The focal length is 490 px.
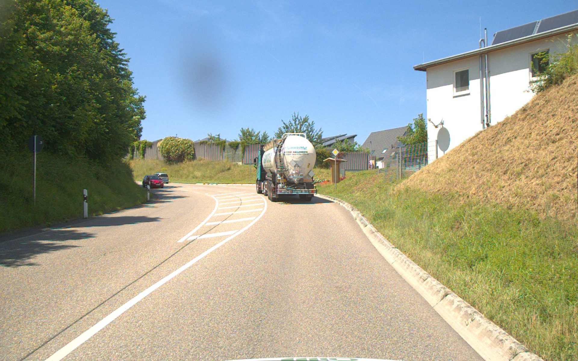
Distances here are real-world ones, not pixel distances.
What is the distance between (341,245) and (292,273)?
3.65 m

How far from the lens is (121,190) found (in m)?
29.7

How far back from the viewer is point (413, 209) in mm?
14006

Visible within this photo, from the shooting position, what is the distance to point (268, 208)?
24418 mm

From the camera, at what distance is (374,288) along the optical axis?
7063 mm

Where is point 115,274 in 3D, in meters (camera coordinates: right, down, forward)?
(-2.83, 1.47, 7.72)

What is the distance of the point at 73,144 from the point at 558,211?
2275 centimetres

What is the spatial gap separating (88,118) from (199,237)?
49.3 ft

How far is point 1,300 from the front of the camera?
6097 mm

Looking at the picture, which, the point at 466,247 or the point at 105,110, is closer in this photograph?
the point at 466,247

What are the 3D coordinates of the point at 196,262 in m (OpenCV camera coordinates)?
(-1.82, 1.51, 9.07)

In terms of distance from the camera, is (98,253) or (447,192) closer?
(98,253)

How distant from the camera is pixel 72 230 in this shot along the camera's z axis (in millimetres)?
14506

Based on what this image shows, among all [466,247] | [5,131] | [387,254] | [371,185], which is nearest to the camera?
[466,247]

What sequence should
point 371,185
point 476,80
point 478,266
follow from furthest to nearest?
point 371,185
point 476,80
point 478,266

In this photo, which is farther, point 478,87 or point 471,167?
point 478,87

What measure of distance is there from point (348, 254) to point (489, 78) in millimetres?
16373

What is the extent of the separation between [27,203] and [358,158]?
62482mm

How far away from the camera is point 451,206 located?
457 inches

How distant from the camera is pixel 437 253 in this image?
8266mm

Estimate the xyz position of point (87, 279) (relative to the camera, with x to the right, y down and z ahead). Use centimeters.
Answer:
(-318, 150, 747)

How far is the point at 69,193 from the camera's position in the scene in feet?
68.7

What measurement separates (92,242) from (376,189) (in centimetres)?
1644
